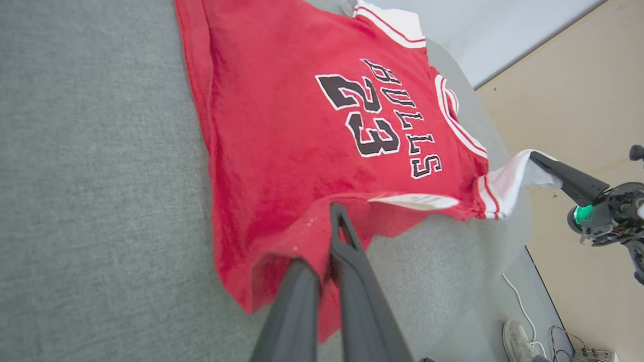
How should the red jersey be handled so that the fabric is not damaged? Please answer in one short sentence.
It should be held gently by its edges and moved slowly, without pulling the fabric taut.
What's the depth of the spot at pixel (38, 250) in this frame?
Depth: 10.1 cm.
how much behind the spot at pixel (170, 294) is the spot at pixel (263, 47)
By about 8.0 cm.
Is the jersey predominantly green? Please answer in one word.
No
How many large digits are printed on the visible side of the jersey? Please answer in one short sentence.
There are two large digits printed on the jersey.
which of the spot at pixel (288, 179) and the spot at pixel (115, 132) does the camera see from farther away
It would be the spot at pixel (288, 179).
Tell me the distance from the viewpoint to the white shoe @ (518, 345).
It's 106.3 cm away.
